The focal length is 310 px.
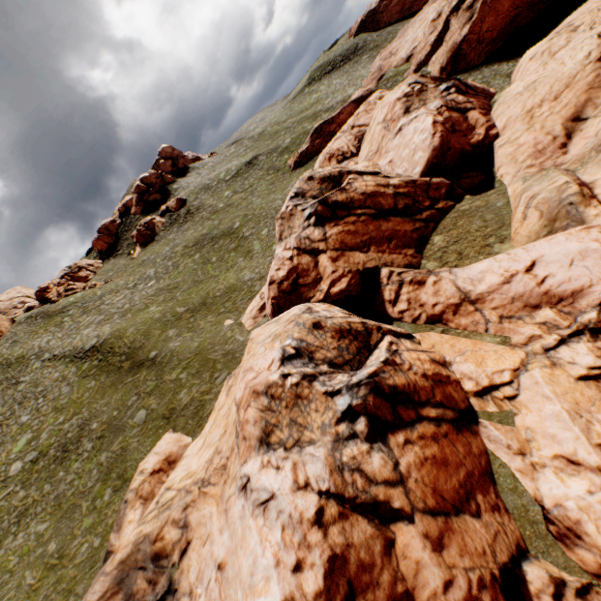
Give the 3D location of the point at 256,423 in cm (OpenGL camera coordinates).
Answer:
(-182, -512, -1283)

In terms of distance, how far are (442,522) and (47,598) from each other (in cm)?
2321

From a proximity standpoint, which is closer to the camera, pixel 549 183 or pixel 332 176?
pixel 549 183

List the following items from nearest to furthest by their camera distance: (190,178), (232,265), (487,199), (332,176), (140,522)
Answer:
(140,522) → (487,199) → (332,176) → (232,265) → (190,178)

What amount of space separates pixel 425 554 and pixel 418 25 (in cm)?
7007

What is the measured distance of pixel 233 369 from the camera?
78.8ft

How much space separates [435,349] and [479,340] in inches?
88.4

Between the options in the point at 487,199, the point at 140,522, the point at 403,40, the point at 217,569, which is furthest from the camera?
the point at 403,40

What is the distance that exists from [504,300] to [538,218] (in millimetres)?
5408

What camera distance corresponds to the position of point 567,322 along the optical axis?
13541 mm

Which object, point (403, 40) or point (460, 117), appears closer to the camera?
point (460, 117)

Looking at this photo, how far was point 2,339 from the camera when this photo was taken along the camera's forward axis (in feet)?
160

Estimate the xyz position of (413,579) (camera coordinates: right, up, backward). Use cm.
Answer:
(328, -810, -889)

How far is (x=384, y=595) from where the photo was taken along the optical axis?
874cm

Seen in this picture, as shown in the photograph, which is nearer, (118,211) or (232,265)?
(232,265)

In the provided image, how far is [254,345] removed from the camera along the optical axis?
17156 mm

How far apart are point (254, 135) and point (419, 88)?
4977 centimetres

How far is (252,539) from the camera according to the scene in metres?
9.97

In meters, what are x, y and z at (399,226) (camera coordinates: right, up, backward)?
(7.21, 5.37, -22.67)

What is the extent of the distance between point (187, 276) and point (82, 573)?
97.9 feet

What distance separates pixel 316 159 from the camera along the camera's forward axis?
46.2 metres

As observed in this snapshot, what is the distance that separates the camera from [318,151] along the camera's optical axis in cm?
4712

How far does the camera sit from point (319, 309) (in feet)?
58.1
